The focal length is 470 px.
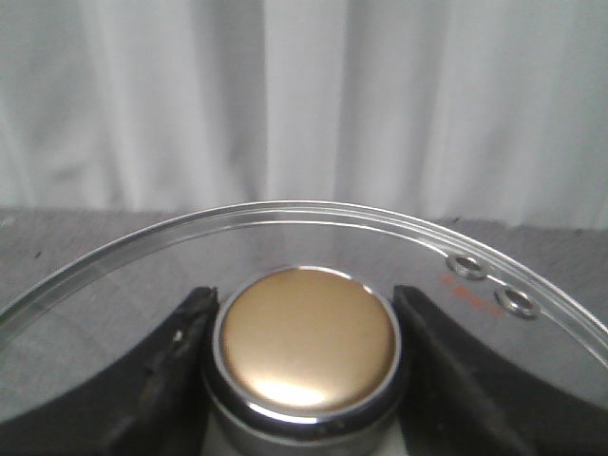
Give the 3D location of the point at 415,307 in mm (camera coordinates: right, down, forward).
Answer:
(24, 21, 100)

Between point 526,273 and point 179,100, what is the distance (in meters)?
0.387

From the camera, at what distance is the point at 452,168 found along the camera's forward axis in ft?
1.651

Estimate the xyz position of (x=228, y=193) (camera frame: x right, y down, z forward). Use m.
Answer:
(-0.087, -0.018, 0.536)

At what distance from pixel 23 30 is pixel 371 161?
0.370m

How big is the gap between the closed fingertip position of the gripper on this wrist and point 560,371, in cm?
10.5

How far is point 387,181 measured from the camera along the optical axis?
520mm

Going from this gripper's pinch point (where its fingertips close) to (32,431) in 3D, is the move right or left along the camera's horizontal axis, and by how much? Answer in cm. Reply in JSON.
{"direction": "left", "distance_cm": 3.1}

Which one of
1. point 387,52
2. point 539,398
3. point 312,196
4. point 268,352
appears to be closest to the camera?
point 539,398

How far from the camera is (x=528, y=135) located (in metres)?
0.462

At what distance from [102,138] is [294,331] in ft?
1.602

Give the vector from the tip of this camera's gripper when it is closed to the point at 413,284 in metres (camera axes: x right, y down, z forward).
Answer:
(0.046, -0.002, 0.079)

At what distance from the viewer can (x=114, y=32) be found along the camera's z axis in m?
0.455

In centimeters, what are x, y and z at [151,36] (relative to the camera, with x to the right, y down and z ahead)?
(-14.6, -16.5, 45.0)

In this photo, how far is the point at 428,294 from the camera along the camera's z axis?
0.193 m

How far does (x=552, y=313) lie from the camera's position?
0.182 metres

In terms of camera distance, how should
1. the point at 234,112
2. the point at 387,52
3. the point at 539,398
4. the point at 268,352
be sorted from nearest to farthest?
the point at 539,398 → the point at 268,352 → the point at 387,52 → the point at 234,112

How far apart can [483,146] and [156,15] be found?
343 millimetres

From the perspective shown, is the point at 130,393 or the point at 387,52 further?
the point at 387,52

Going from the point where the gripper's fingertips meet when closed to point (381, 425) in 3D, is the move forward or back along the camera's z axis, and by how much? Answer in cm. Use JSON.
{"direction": "back", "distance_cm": 1.9}

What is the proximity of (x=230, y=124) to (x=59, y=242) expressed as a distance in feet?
0.716

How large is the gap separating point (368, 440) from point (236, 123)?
0.427 meters

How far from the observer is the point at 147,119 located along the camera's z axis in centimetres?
49.8

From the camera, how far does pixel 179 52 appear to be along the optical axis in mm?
451

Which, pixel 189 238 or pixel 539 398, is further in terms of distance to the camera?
pixel 189 238

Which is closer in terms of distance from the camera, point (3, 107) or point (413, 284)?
point (413, 284)

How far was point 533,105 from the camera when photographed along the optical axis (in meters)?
0.445
